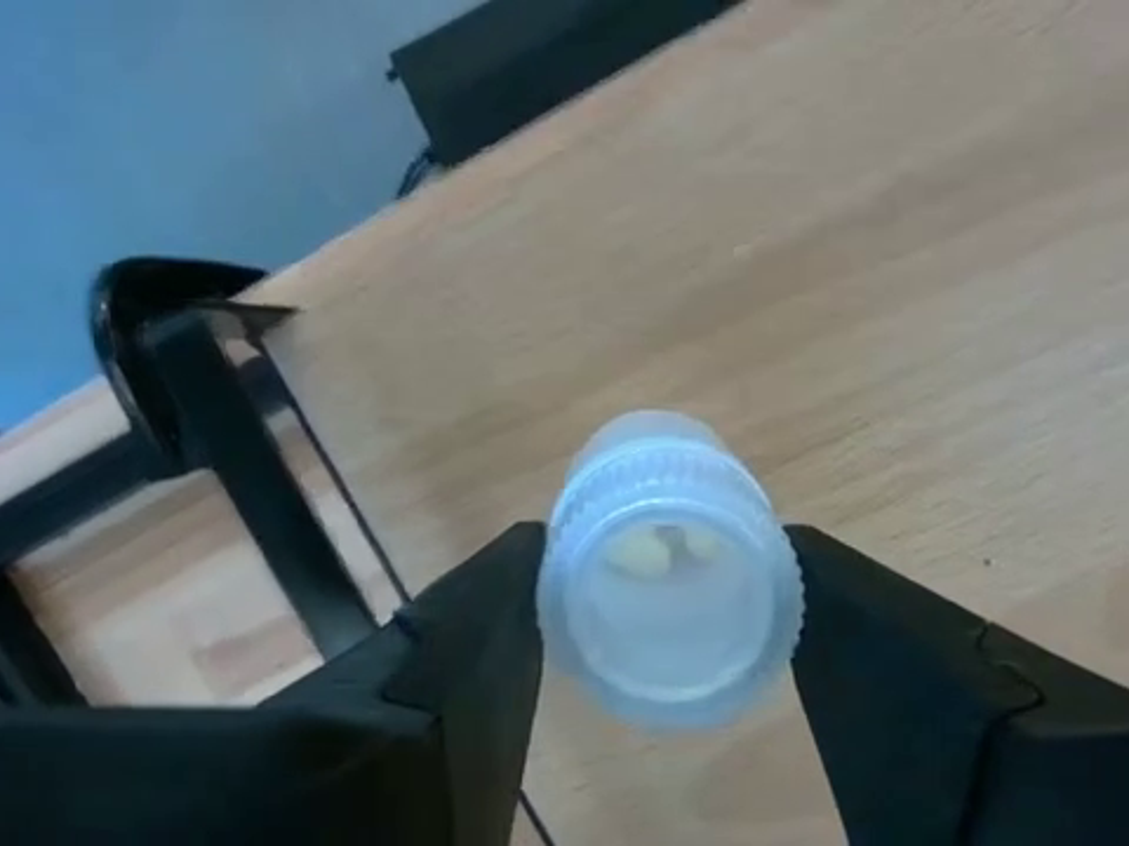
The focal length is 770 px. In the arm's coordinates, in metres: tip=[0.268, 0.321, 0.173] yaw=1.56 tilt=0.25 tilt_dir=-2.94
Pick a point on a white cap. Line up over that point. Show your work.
White cap: pixel (666, 600)
Spot straight below the gripper: (677, 562)
Error right in the picture ~ -0.001 m
Error up in the picture ~ 0.000 m
Picture right, in the arm's axes = (cos(yaw), sin(yaw)) = (cos(1.56), sin(1.56)) = (0.011, 1.000)
Picture up, in the arm's axes = (-sin(yaw), cos(yaw)) = (-1.000, 0.011)
Move = error right * picture right + error up * picture up = -0.001 * (0.011, 1.000) + 0.000 * (-1.000, 0.011) = (0.000, -0.001) m
Target = tip + move = (0.268, 0.321) + (0.000, -0.001) = (0.268, 0.320) m
Distance to move = sqrt(0.000**2 + (-0.001)**2) = 0.001 m
Already lined up (within 0.02 m)? 0.001 < 0.02, so yes
